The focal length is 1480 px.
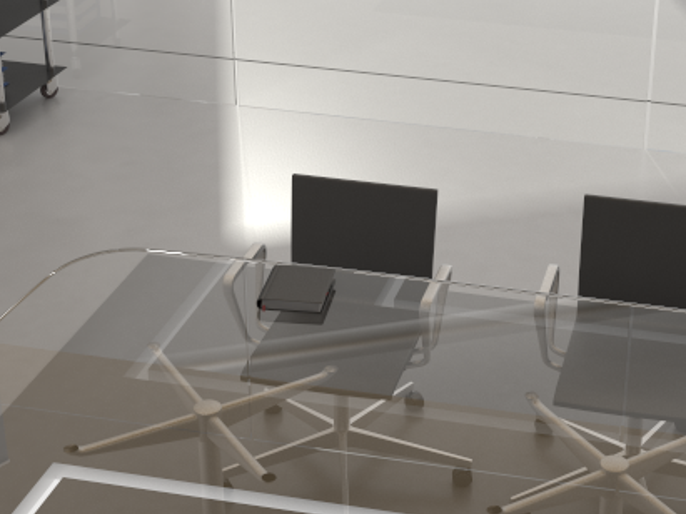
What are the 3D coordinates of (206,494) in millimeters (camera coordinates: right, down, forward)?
(-269, 475, 3043)

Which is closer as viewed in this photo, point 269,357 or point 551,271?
point 269,357

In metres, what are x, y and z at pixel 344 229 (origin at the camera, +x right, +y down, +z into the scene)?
(0.01, -0.08, 4.23)

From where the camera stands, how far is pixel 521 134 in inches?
257

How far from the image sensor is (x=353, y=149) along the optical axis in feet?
21.0

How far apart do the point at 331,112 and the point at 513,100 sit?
2.78 ft

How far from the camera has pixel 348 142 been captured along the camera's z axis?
21.2 ft

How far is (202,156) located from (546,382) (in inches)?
128

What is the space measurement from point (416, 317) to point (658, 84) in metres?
2.97

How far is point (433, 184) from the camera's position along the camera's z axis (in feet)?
20.0

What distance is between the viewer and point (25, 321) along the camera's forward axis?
3681mm

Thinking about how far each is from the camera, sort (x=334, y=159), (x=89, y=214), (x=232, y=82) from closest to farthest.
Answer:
(x=89, y=214), (x=334, y=159), (x=232, y=82)

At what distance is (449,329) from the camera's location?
3599 mm

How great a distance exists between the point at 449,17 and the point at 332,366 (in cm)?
322

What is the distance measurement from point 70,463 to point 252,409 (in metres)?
0.40

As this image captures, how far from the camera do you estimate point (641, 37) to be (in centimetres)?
616

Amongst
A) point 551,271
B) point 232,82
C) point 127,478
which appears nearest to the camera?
point 127,478

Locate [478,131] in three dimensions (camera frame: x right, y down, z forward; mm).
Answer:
(601, -562, 6574)

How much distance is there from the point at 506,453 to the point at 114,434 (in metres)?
0.83

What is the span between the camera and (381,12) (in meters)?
6.46

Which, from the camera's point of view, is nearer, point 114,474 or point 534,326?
point 114,474

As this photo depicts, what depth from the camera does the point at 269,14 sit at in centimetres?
662

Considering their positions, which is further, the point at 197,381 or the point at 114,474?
the point at 197,381
